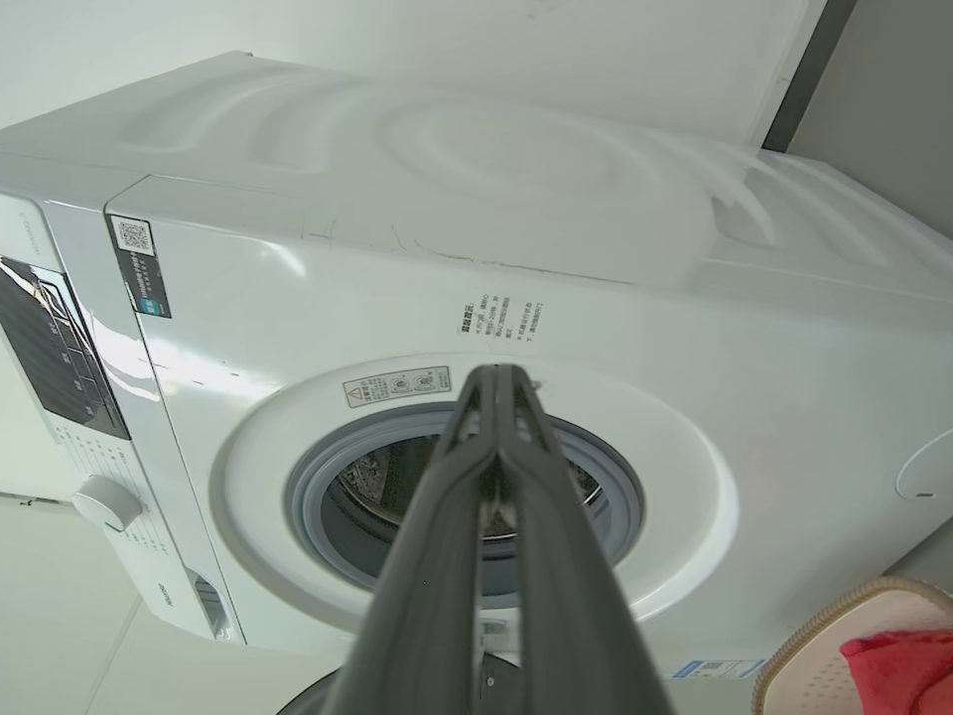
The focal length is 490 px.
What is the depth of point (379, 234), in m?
0.29
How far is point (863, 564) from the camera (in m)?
0.50
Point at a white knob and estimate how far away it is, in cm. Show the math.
Location: (102, 501)
Edge pixels: (81, 485), (131, 522)
Size in the image = √((131 - 81)² + (522 - 485)²) = 62 px
True size ≈ 5.3 cm
Distance from the camera = focal length × true size / size in the image = 490 × 5.3 / 62 = 41.9 cm
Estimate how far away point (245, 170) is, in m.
0.33
